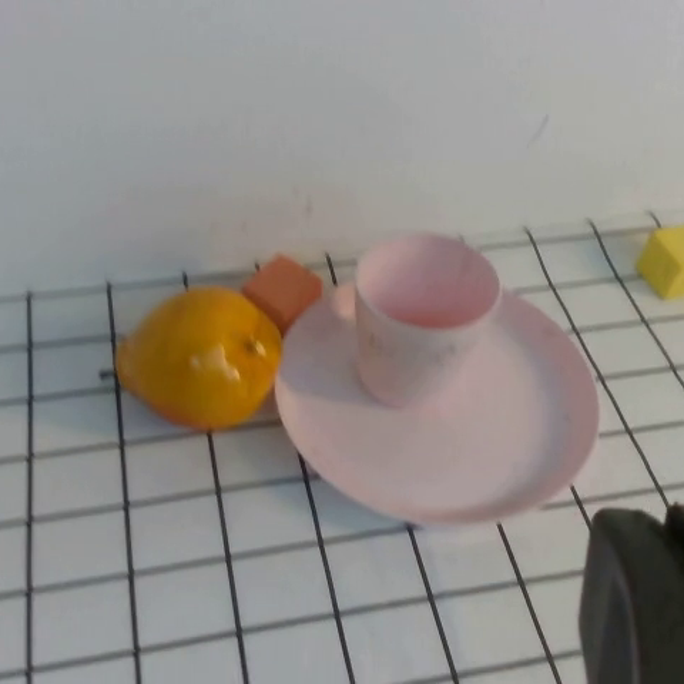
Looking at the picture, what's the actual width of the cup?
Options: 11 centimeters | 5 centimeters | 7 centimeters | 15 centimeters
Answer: 7 centimeters
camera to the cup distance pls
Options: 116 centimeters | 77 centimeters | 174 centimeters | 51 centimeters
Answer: 51 centimeters
